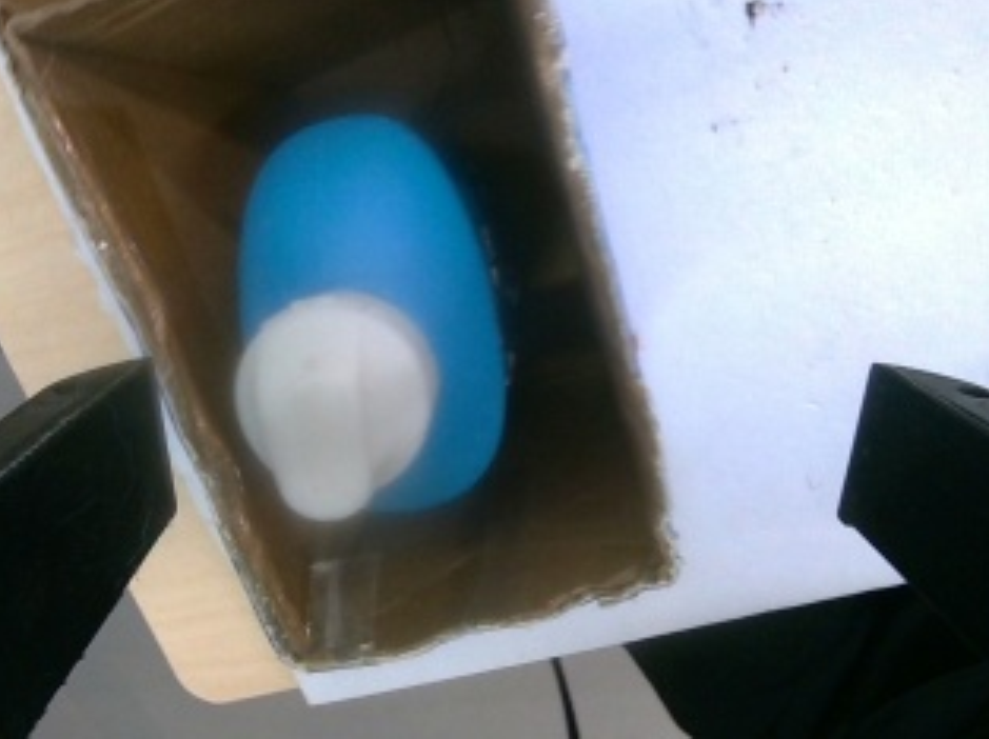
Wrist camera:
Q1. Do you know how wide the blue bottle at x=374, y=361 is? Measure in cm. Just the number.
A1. 5.0

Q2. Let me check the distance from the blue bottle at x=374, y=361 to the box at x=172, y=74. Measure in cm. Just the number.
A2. 12.5

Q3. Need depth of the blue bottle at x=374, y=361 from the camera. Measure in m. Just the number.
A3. 0.105

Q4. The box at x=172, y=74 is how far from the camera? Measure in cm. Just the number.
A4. 18.3

